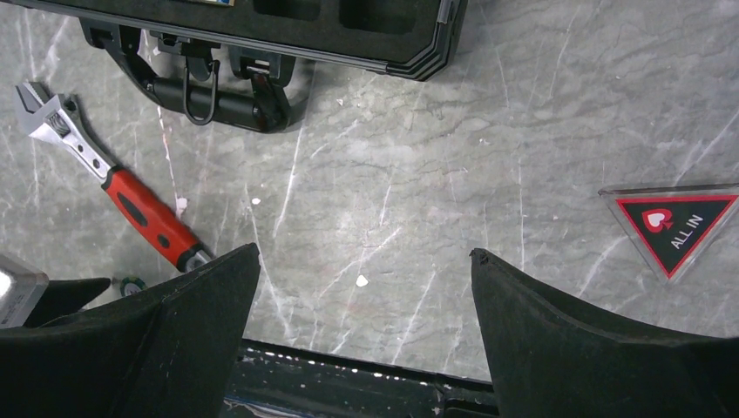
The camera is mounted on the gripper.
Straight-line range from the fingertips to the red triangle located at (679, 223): 18.4cm.
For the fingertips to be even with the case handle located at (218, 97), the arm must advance 14.7cm.
